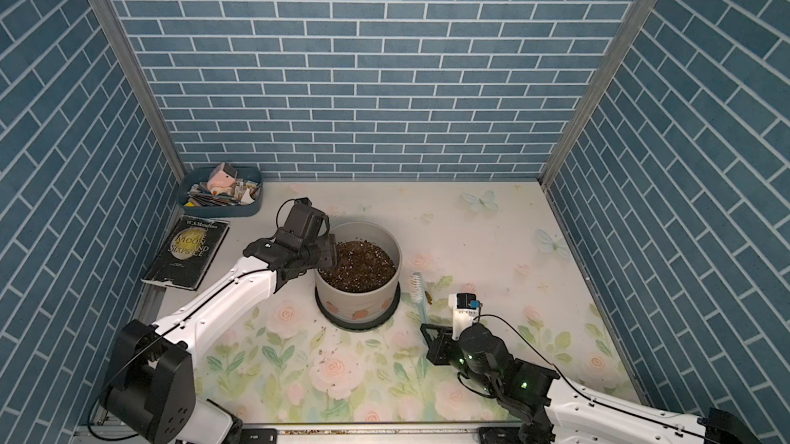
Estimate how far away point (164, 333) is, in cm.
44.7
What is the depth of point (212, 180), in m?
1.142
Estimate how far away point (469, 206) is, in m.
1.171
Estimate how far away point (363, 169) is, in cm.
124.7
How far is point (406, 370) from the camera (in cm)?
85.3
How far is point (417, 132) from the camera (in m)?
1.128
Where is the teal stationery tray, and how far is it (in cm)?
(206, 193), 115.0 cm
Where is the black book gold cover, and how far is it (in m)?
(185, 258), 1.019 m
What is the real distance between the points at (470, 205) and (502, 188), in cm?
14.0
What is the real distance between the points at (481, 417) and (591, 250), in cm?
57.1
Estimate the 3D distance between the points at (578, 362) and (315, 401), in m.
0.606
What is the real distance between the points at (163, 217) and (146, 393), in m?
0.799
